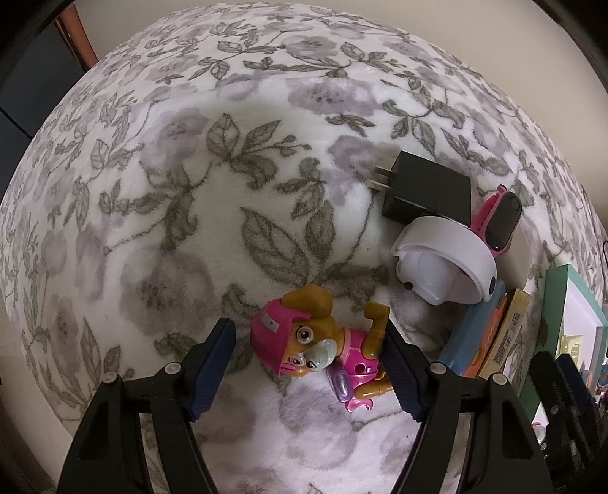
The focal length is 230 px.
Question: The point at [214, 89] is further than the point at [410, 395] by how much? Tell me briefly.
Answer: Looks like 8.1 cm.

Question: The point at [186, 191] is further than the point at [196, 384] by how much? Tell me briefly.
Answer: Looks like 7.0 cm.

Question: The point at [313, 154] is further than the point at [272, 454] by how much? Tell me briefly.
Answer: Looks like 3.8 cm.

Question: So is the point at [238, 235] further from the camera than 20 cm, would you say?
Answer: nope

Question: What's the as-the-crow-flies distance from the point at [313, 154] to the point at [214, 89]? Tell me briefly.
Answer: That's roughly 11.2 cm.

